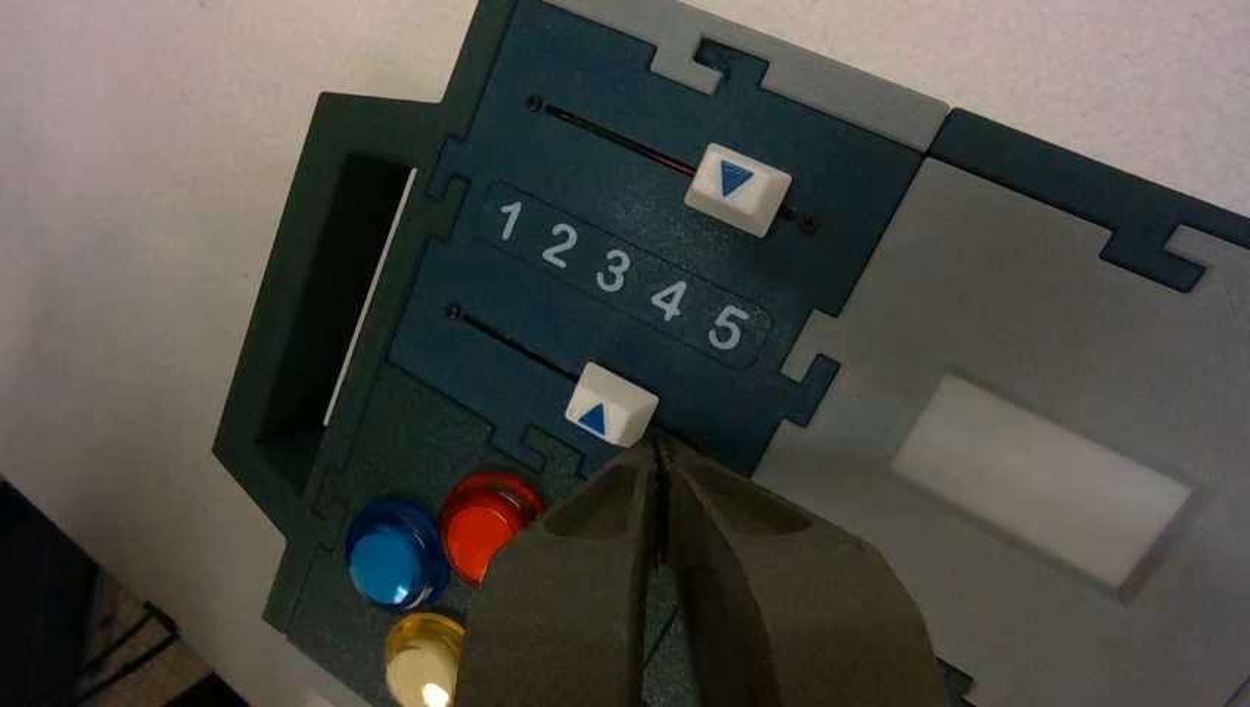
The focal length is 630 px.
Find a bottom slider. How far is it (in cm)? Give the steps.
Position in the image: (610, 407)
Edge pixels: (576, 389), (646, 426)
Size in pixels = √((646 - 576)² + (426 - 389)²) = 79 px
True size ≈ 1.8 cm
Depth = focal length × true size / size in pixels = 630 × 1.8 / 79 = 14.4 cm
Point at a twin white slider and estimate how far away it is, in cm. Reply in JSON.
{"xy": [736, 190], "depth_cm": 12.5}
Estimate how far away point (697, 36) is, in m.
0.139
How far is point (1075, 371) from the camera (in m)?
0.125
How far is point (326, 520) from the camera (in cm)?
18.4
